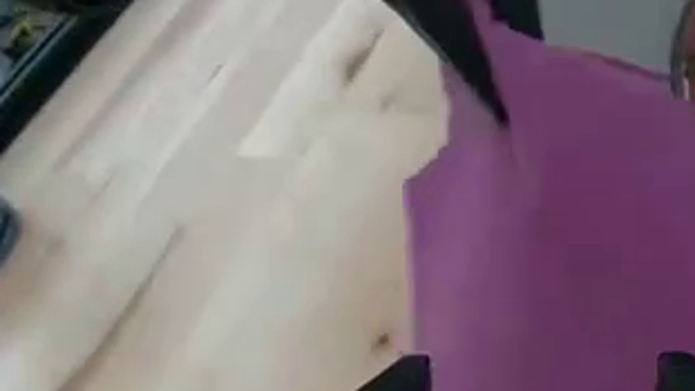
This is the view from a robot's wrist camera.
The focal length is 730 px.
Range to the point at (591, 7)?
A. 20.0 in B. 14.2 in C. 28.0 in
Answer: B
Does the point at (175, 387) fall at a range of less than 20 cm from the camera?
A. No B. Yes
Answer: A
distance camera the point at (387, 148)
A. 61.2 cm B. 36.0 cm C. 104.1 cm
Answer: B
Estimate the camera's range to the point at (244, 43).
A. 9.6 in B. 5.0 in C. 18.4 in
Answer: C
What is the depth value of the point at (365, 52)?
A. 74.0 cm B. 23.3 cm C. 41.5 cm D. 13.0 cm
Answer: C
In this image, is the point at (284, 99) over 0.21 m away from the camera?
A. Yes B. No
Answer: A
